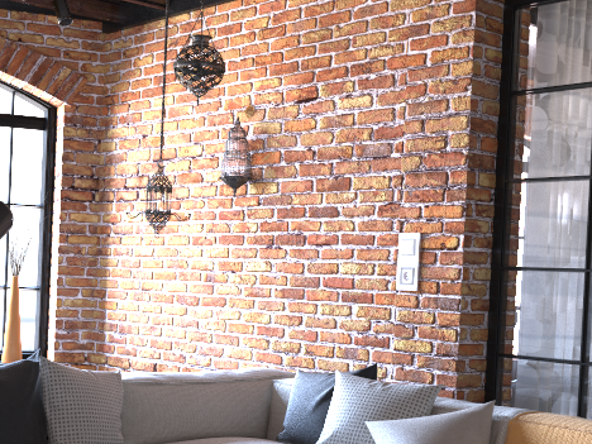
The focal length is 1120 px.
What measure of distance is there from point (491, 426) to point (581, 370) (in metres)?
0.58

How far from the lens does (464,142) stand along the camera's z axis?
15.8ft

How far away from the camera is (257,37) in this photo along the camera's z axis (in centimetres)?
591

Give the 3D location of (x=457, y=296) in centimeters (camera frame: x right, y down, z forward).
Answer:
(69, 32, 478)

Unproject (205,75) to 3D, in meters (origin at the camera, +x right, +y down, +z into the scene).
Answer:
(-0.47, -0.75, 5.83)

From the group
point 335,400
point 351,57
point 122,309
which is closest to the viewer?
point 335,400

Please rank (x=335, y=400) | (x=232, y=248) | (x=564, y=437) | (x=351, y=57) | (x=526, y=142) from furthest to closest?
(x=232, y=248) > (x=351, y=57) > (x=526, y=142) > (x=335, y=400) > (x=564, y=437)

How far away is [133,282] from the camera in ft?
21.8

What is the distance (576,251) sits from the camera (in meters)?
4.59

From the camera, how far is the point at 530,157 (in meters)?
4.80

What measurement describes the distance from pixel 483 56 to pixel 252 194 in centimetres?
153

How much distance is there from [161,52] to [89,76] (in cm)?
66

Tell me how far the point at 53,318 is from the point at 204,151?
1.58m

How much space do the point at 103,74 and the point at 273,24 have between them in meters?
1.64

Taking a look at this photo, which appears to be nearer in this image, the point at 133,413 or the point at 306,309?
the point at 133,413

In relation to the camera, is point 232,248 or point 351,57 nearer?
point 351,57

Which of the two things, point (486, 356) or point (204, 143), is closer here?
point (486, 356)

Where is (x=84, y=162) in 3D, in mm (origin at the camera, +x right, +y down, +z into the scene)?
(-1312, -366, 6966)

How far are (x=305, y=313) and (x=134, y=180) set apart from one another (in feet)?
5.65

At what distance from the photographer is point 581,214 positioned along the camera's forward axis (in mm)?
4584

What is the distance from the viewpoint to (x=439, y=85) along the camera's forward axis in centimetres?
494

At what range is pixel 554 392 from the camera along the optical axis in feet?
15.1

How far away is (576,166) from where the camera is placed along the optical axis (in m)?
4.62
